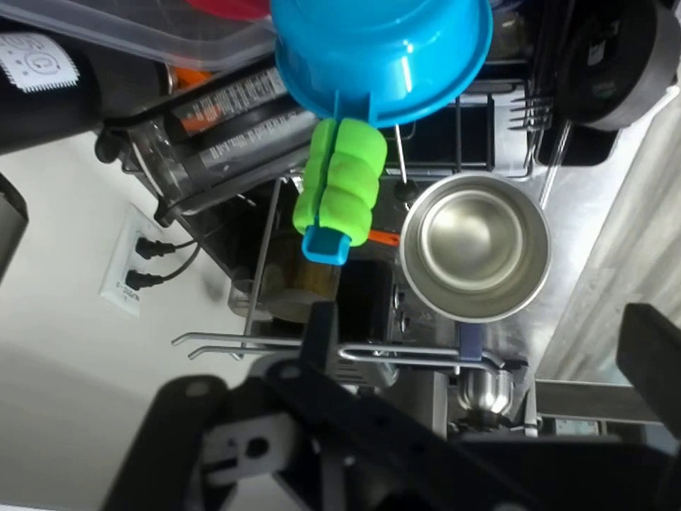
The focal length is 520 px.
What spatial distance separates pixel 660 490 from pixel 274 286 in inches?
26.37

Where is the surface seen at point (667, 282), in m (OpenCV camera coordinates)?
(1.948, 0.159, 2.952)

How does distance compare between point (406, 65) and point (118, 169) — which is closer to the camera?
point (406, 65)

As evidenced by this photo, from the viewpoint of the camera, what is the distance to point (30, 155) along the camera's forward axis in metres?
0.525

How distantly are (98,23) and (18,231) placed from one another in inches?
9.10

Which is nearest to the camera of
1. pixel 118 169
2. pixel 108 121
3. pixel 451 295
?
pixel 451 295

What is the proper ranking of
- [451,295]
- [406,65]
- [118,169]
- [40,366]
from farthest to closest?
[118,169], [40,366], [451,295], [406,65]

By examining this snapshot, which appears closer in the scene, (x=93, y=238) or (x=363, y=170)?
(x=363, y=170)

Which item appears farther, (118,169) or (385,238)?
(385,238)

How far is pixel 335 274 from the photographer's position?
2.501 ft

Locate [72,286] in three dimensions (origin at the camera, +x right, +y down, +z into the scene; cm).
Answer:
(-28.5, 3.3, 58.4)

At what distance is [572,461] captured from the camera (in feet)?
0.285

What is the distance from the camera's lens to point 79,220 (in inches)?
23.32

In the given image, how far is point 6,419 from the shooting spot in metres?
0.504

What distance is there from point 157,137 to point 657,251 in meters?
2.934

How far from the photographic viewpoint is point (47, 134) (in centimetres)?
39.8

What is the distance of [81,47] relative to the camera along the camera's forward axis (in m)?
0.418

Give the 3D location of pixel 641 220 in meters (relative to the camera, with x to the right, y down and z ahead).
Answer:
(1.497, -0.175, 2.472)

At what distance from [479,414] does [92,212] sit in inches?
57.41

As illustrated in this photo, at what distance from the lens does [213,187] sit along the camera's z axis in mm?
443

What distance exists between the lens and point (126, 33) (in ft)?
1.460

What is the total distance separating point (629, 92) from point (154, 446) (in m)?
0.321

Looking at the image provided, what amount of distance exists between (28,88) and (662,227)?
111.07 inches
